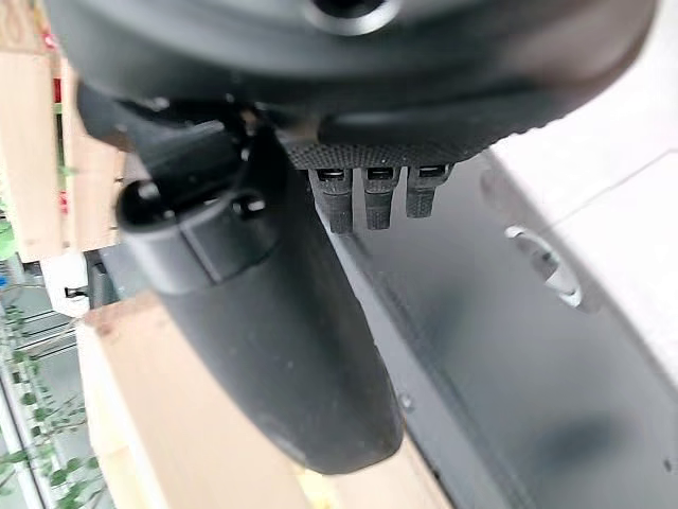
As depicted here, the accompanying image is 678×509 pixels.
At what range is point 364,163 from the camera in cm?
7.5

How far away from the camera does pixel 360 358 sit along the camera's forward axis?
8.1 centimetres

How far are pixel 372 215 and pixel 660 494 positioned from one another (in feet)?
1.240

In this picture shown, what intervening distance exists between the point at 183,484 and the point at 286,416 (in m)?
0.134

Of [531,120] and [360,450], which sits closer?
[531,120]

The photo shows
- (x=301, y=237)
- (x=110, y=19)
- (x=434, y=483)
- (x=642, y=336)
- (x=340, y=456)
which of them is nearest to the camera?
(x=110, y=19)

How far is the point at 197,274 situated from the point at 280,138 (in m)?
0.029

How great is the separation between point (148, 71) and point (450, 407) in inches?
9.51

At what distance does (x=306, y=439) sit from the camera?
8.0 cm

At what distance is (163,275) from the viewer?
0.180 feet

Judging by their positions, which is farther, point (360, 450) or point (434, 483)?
point (434, 483)

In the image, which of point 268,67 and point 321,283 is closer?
point 268,67

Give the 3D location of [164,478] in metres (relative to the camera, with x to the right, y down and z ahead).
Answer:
(-0.087, 0.109, 0.160)

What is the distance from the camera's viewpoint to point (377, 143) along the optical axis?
0.206 feet

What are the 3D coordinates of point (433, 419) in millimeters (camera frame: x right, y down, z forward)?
(67, 108, 221)

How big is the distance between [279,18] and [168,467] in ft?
0.655

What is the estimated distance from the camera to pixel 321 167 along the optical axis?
0.079 meters

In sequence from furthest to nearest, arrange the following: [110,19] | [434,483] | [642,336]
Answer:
[642,336]
[434,483]
[110,19]

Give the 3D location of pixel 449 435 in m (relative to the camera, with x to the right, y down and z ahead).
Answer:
(0.076, 0.117, 0.216)

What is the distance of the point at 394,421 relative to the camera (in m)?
0.096

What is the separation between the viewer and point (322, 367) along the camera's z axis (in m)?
0.072

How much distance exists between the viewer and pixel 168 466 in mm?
163

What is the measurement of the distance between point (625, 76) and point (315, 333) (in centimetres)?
56.2
